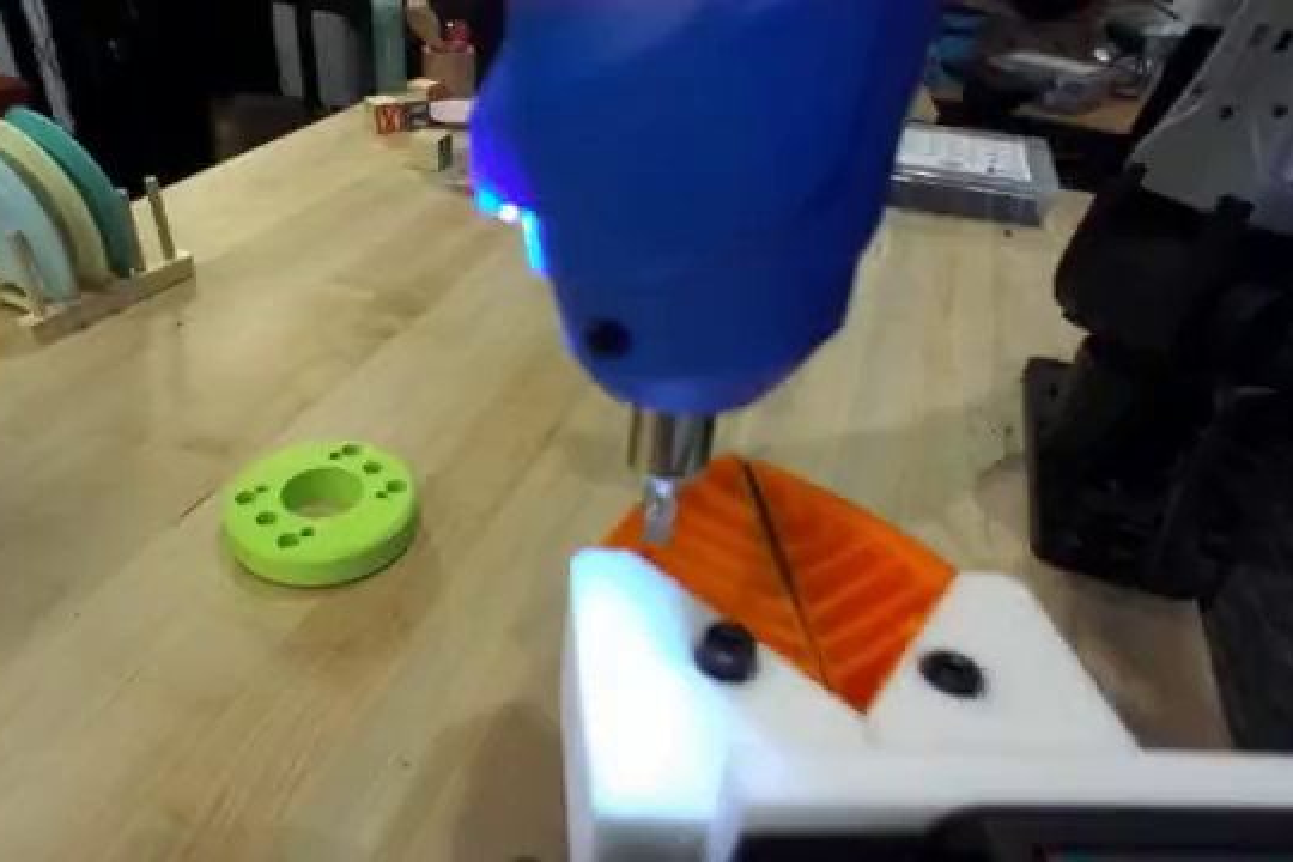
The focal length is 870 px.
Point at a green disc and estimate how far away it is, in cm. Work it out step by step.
Position in the image: (319, 516)
Endpoints: (226, 513), (415, 513)
Size in the image = 415 − 226 = 189 px
Actual size ≈ 8.5 cm
Depth = focal length × actual size ÷ size in the image = 870 × 8.5 ÷ 189 = 39.1 cm
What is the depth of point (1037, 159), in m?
0.821
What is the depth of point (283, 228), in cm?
70.6
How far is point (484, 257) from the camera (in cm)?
67.6
